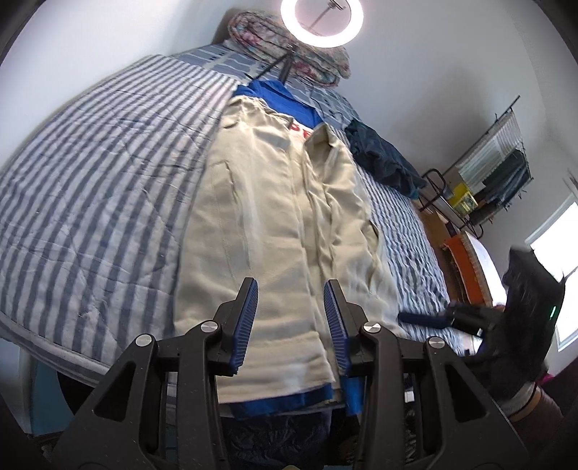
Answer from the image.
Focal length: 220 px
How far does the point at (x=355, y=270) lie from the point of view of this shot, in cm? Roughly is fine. 30
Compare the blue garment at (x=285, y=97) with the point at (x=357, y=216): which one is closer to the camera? point at (x=357, y=216)
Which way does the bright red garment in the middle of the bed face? The garment in the middle of the bed is beige, not bright red.
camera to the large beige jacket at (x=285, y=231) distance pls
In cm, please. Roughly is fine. 25
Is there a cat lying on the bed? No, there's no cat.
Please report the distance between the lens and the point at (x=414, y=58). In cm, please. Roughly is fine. 116
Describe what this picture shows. A black gripper reaches toward a beige garment laid out on a bed with striped bedding, with more fabric, a ring light and a rack of hanging items farther back.
